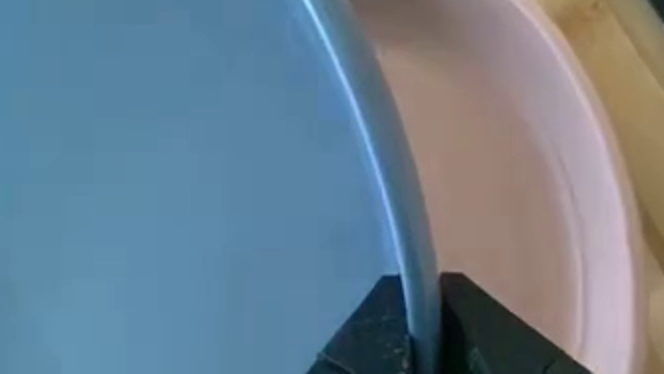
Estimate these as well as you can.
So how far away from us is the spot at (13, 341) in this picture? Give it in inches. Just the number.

7.4

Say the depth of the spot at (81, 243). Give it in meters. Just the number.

0.169

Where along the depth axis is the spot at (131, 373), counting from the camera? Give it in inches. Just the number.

6.5

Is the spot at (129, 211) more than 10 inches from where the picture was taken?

no

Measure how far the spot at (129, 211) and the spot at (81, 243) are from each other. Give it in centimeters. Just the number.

2.3

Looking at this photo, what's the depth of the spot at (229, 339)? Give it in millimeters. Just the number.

143

